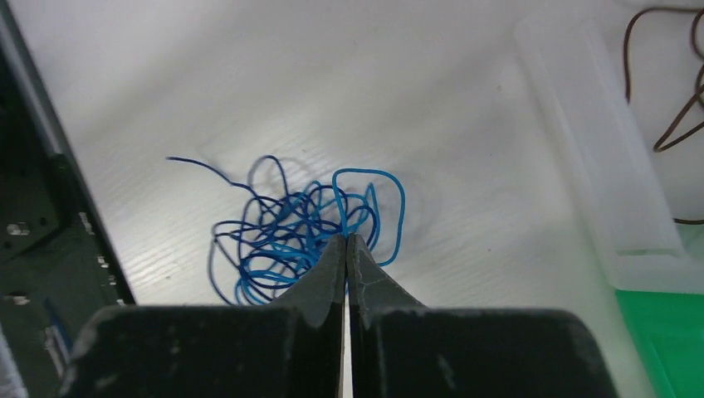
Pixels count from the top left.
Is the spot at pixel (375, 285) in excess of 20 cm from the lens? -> no
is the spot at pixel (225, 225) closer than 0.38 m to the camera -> yes
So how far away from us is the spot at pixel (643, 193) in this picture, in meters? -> ~0.131 m
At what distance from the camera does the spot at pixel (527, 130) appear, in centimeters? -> ~17.9 cm
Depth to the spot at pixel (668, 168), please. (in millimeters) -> ~162 mm
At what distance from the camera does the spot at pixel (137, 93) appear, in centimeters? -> ~24.0 cm
